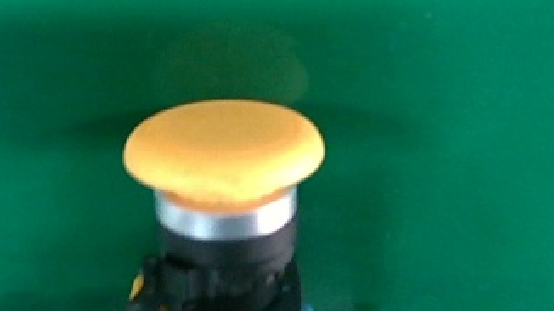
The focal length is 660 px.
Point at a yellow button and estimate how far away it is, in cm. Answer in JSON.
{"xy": [220, 155], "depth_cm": 12.9}
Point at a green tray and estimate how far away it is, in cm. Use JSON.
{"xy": [544, 192], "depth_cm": 14.8}
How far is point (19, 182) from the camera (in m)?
0.151
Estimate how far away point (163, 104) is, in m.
0.146
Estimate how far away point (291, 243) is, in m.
0.138
